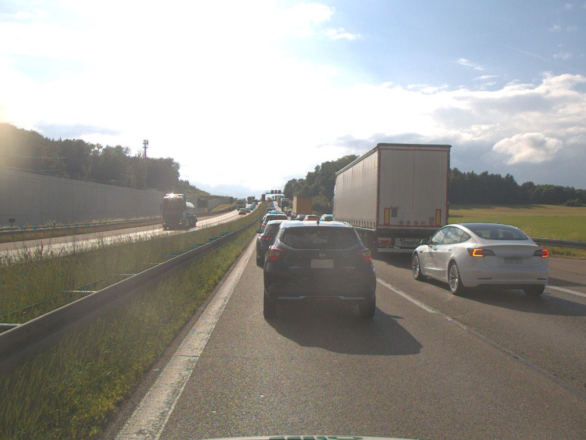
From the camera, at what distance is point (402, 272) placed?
16897 millimetres

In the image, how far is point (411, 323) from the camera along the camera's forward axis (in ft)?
28.5

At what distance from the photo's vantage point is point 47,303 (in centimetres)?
571

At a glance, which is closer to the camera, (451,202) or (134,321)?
(134,321)

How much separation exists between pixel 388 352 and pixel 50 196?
65.8 m

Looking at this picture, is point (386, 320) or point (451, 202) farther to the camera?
point (451, 202)

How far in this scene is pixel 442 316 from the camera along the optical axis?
9.45 meters

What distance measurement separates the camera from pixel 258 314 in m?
9.30

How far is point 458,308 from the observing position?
10.2m

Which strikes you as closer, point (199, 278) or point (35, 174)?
point (199, 278)

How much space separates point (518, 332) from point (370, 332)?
2043mm

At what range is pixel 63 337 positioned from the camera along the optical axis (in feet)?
16.5

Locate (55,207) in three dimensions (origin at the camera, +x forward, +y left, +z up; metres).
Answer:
(67.23, 27.18, 1.39)

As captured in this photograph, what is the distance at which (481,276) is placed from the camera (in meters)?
11.6

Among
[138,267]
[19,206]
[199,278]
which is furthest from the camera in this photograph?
[19,206]

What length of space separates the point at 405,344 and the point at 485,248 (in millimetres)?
5087

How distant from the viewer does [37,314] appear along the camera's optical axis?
4.83 meters

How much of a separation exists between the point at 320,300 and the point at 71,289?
12.4 feet

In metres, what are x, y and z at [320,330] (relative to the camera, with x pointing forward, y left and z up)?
(8.13, -0.38, -1.44)

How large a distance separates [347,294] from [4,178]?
53701 mm

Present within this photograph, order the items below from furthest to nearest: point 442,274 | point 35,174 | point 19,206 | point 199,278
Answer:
1. point 35,174
2. point 19,206
3. point 442,274
4. point 199,278

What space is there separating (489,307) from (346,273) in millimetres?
3460

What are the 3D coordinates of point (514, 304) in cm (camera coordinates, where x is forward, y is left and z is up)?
(1086, -405, -148)
